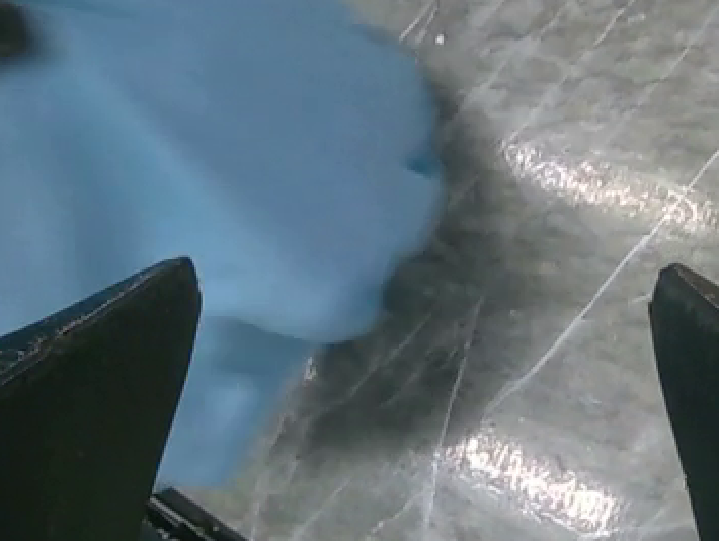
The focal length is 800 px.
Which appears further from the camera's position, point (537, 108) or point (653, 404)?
point (537, 108)

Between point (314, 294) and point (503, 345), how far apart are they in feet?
0.401

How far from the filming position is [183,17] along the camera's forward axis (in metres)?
0.259

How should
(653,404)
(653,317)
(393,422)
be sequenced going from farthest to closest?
(393,422) > (653,404) > (653,317)

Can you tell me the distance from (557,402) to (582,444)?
0.019 metres

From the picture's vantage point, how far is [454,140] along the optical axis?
36.3cm

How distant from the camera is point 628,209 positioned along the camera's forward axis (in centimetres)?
31.8

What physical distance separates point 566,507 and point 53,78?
0.241 m

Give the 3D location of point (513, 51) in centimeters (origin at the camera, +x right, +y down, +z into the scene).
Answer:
(7.1, -10.0, 35.3)

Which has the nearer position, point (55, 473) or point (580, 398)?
point (55, 473)

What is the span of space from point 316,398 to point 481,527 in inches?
3.83

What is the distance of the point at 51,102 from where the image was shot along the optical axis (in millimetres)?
237

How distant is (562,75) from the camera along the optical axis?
0.339 metres

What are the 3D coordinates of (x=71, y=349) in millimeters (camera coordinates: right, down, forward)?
(-36, 10, 108)

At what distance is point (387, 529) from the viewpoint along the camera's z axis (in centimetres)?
35.9

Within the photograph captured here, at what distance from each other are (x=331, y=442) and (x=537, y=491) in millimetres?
101

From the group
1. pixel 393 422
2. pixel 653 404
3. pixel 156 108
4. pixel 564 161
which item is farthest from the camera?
pixel 393 422

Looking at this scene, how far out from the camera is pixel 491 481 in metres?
0.336

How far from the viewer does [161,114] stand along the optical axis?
0.242 m

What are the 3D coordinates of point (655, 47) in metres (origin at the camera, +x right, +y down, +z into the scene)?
(0.125, -0.094, 0.318)

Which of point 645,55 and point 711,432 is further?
point 645,55

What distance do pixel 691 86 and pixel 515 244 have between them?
99 millimetres

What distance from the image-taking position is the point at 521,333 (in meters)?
0.336
